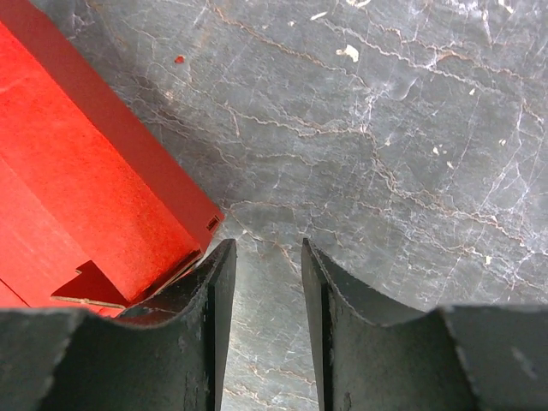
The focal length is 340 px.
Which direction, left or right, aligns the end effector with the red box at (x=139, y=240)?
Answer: Easy: left.
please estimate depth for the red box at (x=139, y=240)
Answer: 9.6 cm or so.
